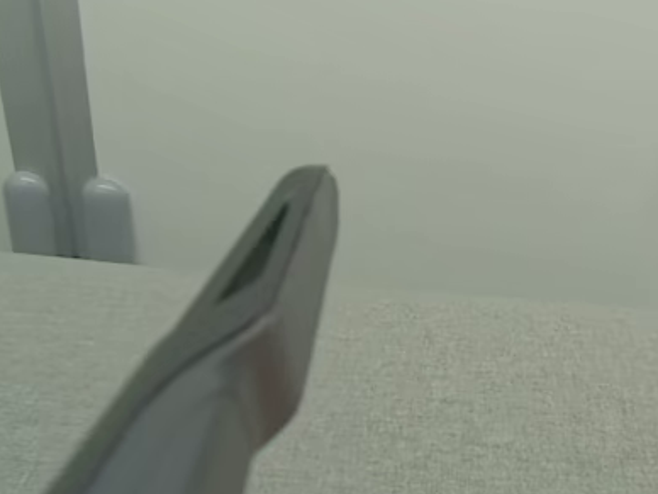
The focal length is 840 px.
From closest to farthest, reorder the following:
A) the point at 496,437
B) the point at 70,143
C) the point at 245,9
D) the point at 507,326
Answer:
the point at 496,437 < the point at 507,326 < the point at 245,9 < the point at 70,143

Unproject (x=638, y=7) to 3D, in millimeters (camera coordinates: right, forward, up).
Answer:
(233, 588, 178)

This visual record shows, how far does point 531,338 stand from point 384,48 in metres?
0.31

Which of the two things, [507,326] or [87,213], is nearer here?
[507,326]

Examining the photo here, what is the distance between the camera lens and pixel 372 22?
2.091 feet

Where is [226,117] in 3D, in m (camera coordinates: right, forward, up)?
(-0.082, 0.708, 0.107)

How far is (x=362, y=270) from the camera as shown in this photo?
2.510 feet

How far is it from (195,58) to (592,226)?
0.36 meters

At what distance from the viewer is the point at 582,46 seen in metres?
0.61

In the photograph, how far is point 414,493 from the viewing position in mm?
334

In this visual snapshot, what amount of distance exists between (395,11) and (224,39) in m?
0.14

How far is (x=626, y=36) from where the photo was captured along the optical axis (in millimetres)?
602

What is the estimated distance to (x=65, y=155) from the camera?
760 millimetres

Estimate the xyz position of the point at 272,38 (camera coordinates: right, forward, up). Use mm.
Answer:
(-44, 661, 164)

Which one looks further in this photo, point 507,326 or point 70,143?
point 70,143

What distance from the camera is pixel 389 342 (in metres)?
0.41

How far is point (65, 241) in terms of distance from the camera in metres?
0.81

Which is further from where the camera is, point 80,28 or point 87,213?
point 87,213

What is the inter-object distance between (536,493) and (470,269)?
1.389 ft

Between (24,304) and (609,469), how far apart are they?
0.917 ft

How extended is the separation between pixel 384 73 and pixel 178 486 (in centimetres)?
60.5

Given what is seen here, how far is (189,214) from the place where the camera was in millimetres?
770

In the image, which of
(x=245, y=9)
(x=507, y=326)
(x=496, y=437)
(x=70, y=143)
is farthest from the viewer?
(x=70, y=143)
